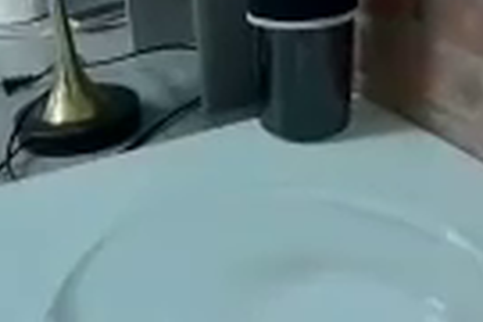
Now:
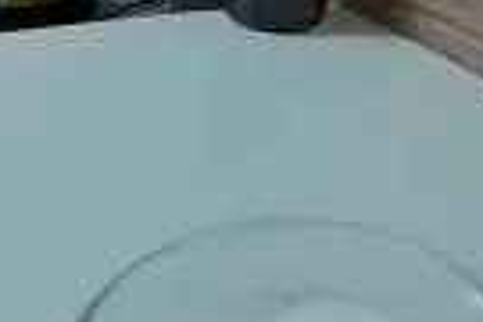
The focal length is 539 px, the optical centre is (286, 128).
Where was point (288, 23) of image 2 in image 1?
[316, 133]
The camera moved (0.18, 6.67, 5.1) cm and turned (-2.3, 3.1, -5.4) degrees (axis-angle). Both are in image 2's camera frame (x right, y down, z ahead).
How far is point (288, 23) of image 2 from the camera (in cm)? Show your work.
In image 1: (316, 133)
Lens distortion: small
Corrected for the turn = (316, 133) rotated by (2.3, -3.1, 5.4) degrees = (287, 113)
Shift in y = 113 - 23 = 90 px
Pixels from centre = 113 - 128 = -15 px
Depth = (focal length × move down - pixels from centre × move ahead) / shift = (539 × 6.67 - (-15) × 5.1) / 90 = (3595.13 - (-76.5)) / 90 = 3671.63 / 90 = 40.8 cm
